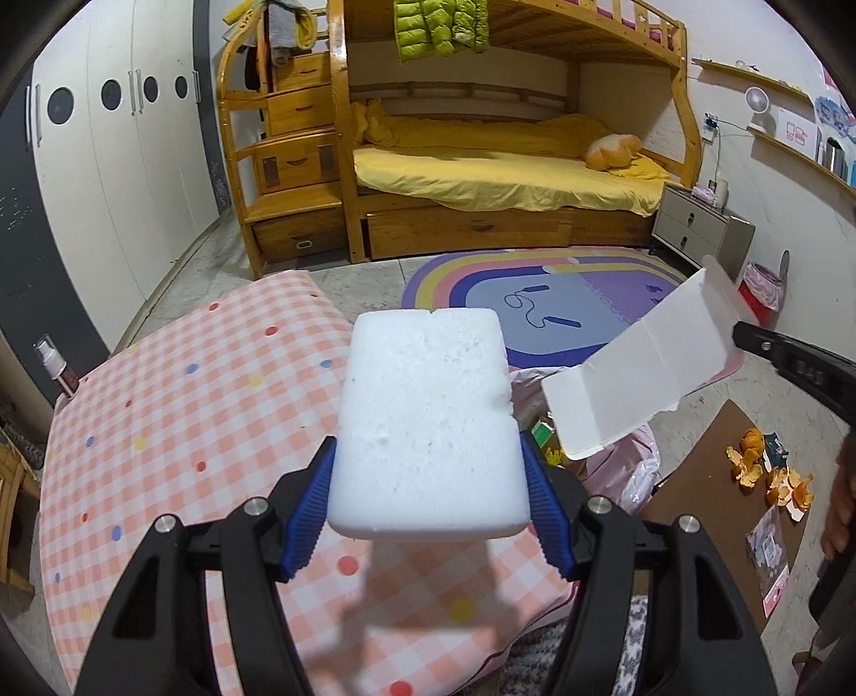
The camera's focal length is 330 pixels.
Is the thick white foam block @ (x=428, y=423)'s width bigger than 5 cm?
[1] No
[2] Yes
2
Not the pixel distance, the real one: how far is the pink checked cloth @ (x=188, y=401) from the bin @ (x=632, y=461)?
[1] 54.5 cm
[2] 149.5 cm
[3] 90.2 cm
[4] 247.6 cm
1
Range to the bin @ (x=632, y=461)?
[1] 131.3 cm
[2] 38.9 cm
[3] 71.5 cm
2
What's the z-distance of the pink checked cloth @ (x=188, y=401) from the camera?
[1] 12.0 cm
[2] 24.9 cm
2
How far from the camera would you say the thick white foam block @ (x=428, y=423) is?
[1] 19.4 cm
[2] 11.2 cm
2
